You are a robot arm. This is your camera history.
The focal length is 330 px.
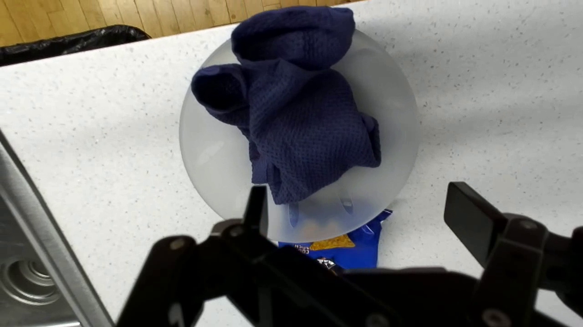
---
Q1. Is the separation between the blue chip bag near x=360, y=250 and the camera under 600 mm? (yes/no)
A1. yes

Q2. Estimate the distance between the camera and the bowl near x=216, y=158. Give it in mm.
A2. 318

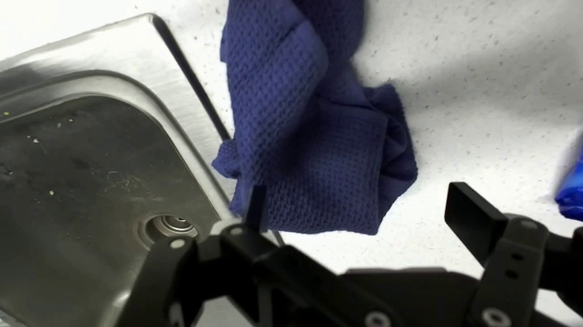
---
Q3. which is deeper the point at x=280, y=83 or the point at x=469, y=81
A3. point at x=469, y=81

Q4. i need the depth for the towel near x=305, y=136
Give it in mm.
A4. 232

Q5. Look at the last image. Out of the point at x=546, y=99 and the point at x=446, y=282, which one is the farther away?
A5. point at x=546, y=99

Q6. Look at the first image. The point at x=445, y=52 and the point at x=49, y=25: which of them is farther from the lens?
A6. point at x=49, y=25

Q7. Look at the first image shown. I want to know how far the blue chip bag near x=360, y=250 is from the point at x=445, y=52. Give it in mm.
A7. 228

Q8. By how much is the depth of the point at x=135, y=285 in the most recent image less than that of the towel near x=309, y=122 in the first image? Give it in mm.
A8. 213

